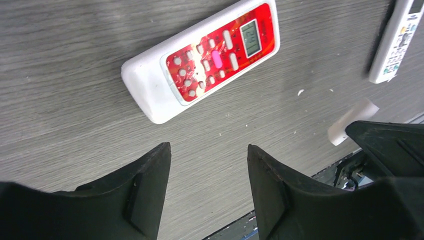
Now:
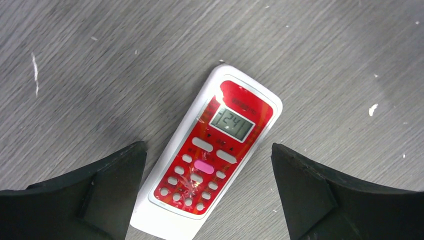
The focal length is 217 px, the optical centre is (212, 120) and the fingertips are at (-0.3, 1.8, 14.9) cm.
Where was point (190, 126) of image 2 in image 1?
[229, 19]
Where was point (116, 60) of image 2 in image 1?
out of view
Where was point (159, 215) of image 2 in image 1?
[157, 81]
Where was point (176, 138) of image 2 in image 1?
[215, 20]
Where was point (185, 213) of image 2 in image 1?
[177, 93]
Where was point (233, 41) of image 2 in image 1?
out of view
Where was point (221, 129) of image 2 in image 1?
[243, 38]
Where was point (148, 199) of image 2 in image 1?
[160, 61]
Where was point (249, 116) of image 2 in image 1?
[262, 41]
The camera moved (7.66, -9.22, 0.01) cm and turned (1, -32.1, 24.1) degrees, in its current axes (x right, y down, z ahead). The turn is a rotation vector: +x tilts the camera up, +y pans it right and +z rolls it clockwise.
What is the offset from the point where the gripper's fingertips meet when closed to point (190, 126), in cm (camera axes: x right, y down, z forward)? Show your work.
Match in image 1: (229, 19)
Lens distortion: small
With the camera's turn undone = (229, 19) rotated by (-1, 32.1, -24.1) degrees = (312, -18)
Shift in y = -18 - 126 = -144 px
Pixels from centre = -18 - 120 = -138 px
Depth = (focal length · move down - pixels from centre · move ahead) / shift = (217 · (-9.22) - (-138) · 0.01) / (-144) = (-2000.74 - (-1.38)) / (-144) = -1999.36 / (-144) = 13.9 cm
Right of the camera = (x - centre x) · depth / focal length = (190 - 212) · 13.9 / 217 = -1.4 cm
Down from the camera = (y - centre y) · depth / focal length = (126 - 120) · 13.9 / 217 = 0.4 cm
From the fingertips = (right, down, depth) - fingertips = (-1.4, 0.4, 13.9) - (-0.3, 1.8, 14.9) = (-1.1, -1.4, -1.0) cm
Between the fingers? maybe
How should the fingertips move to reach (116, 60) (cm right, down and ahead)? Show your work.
Match in image 1: out of view, so can't triangulate
Depth by eye ≈ 13.4 cm
Right of the camera = (x - centre x) · depth / focal length = (116 - 212) · 13.4 / 217 = -5.9 cm
Down from the camera = (y - centre y) · depth / focal length = (60 - 120) · 13.4 / 217 = -3.7 cm
From the fingertips = (right, down, depth) - fingertips = (-5.9, -3.7, 13.4) - (-0.3, 1.8, 14.9) = (-5.6, -5.5, -1.5) cm
Between the fingers? no
